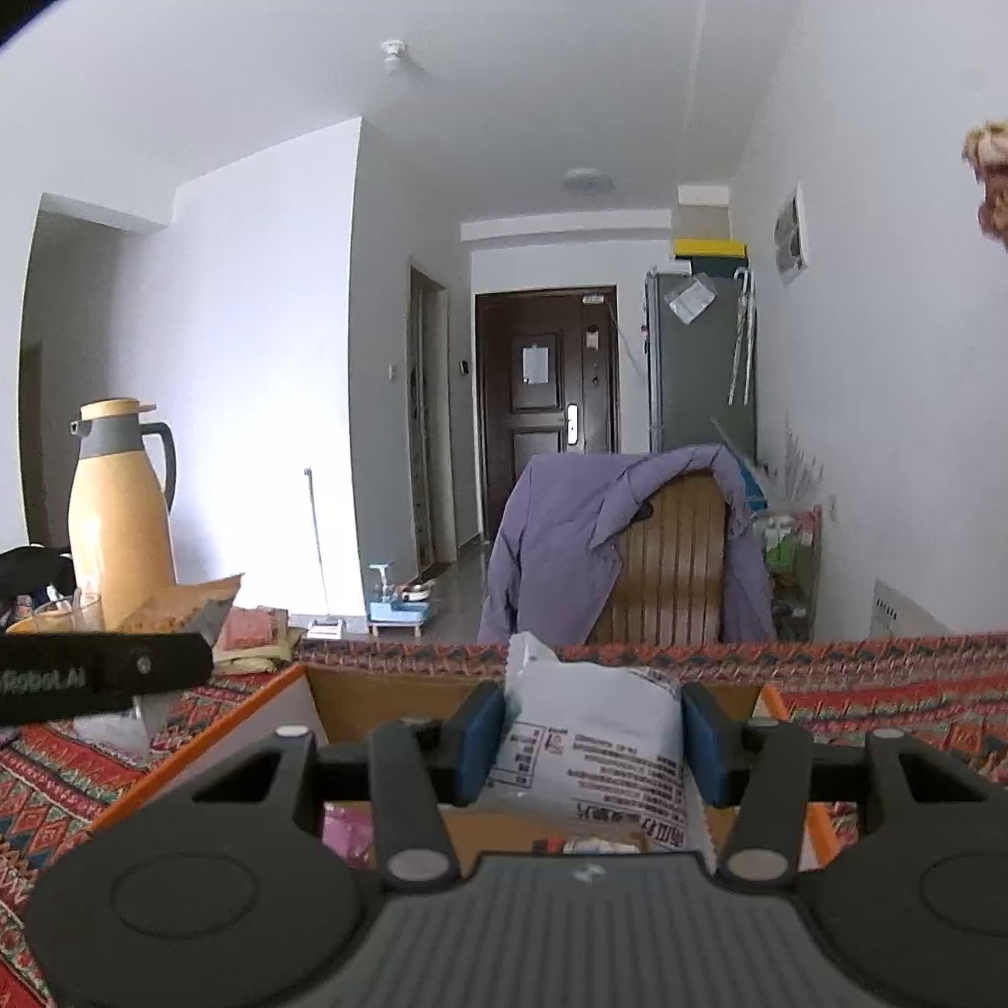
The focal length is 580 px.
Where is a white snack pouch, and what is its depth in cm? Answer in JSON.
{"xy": [591, 750], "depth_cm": 11.4}
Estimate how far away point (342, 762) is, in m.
0.08
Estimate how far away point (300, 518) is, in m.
2.65
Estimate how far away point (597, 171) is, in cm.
315.6
